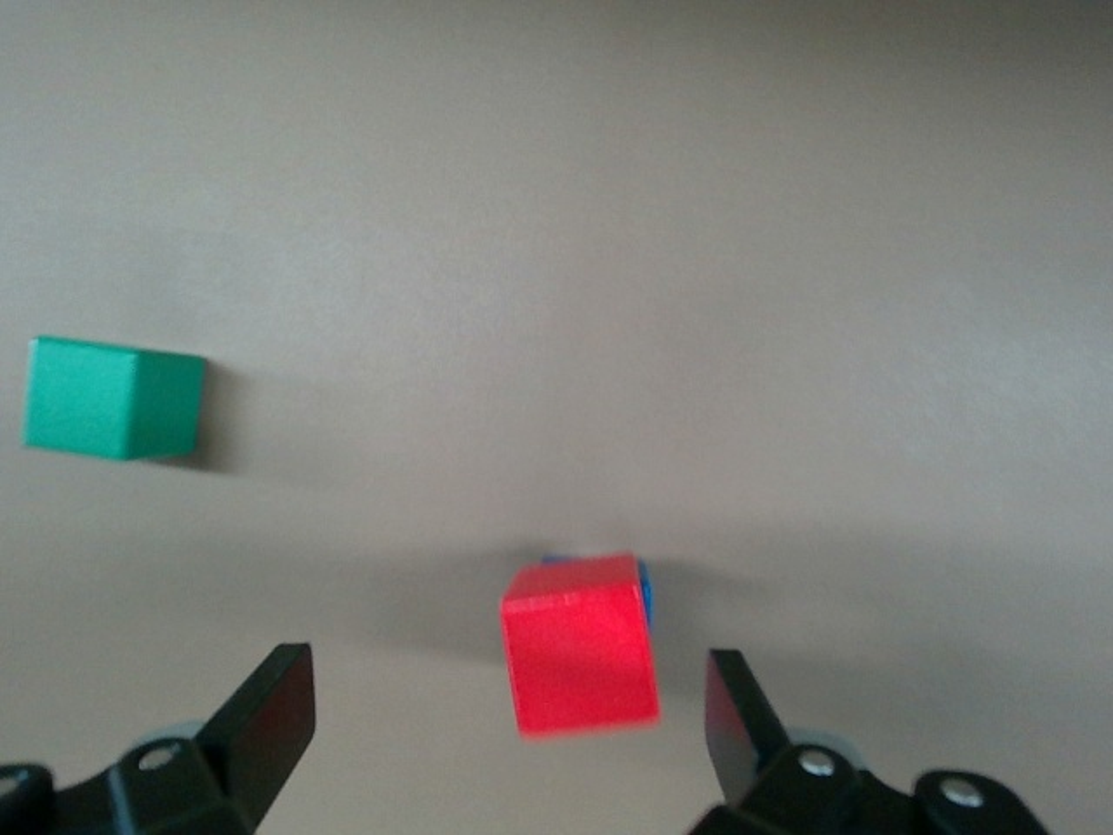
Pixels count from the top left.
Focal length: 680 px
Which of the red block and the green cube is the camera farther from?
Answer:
the green cube
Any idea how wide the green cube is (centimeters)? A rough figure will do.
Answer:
approx. 5 centimetres
